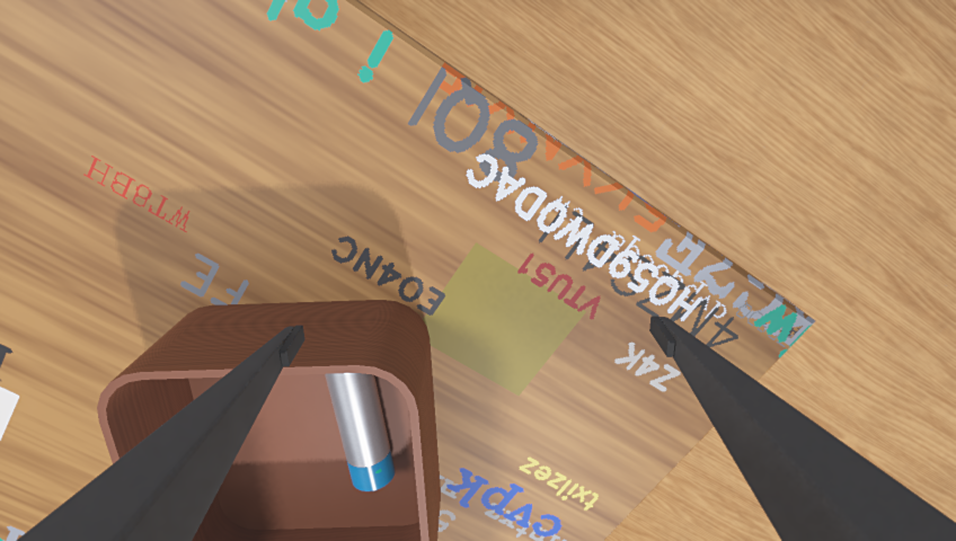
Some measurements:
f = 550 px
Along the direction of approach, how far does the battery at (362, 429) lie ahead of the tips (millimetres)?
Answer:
73 millimetres from the fingertips.
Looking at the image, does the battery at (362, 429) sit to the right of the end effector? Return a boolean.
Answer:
False
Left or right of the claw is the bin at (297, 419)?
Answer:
Easy: left.
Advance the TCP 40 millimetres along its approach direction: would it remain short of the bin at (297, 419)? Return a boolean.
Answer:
True
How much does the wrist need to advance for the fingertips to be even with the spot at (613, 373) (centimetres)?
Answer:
Approx. 9.6 centimetres.
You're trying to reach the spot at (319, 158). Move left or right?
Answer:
I'd say left.
